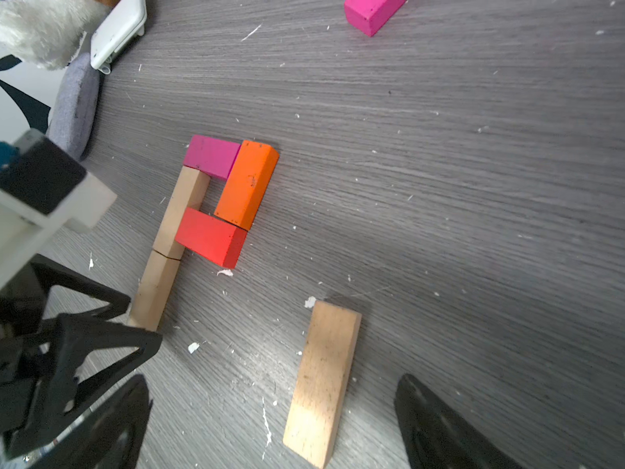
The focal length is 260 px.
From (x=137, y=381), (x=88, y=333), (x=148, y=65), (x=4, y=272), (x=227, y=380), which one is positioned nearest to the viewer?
(x=137, y=381)

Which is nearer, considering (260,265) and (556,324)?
(556,324)

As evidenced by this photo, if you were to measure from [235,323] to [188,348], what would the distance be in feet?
0.165

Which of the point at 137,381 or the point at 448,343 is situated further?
the point at 448,343

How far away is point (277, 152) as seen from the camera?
8.02 inches

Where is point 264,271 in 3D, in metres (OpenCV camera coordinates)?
(-0.035, 0.025, 0.185)

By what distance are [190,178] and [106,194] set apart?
0.086 meters

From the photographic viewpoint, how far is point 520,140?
146 mm

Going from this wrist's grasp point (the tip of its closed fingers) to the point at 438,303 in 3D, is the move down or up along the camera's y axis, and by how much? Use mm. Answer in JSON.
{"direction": "up", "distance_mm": 19}

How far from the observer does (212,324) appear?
0.193 metres

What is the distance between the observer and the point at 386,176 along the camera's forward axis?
167mm

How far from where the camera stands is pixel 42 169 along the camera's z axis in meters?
0.108

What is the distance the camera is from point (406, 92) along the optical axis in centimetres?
17.4

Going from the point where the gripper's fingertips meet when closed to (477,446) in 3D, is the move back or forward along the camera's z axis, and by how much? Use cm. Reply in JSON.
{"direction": "back", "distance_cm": 2.6}

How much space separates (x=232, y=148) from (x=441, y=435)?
199mm

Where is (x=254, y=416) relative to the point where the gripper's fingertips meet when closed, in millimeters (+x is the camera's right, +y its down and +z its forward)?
(-25, 59, 71)

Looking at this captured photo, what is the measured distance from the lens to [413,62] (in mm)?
177

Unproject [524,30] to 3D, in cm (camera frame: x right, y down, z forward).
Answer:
(11.1, -10.1, 15.7)

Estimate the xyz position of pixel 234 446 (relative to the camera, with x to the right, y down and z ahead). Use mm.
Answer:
(-52, 130, 166)

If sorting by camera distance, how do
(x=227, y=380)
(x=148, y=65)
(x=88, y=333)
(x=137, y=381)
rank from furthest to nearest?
(x=148, y=65), (x=227, y=380), (x=88, y=333), (x=137, y=381)

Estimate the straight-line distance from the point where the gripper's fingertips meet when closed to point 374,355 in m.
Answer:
0.071

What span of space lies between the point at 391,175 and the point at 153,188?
23.5 cm

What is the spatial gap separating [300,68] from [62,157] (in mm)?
174

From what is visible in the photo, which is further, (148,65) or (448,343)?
(148,65)

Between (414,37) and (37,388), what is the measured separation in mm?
288

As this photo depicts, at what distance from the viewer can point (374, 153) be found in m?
0.173

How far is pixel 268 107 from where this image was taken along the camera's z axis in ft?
0.716
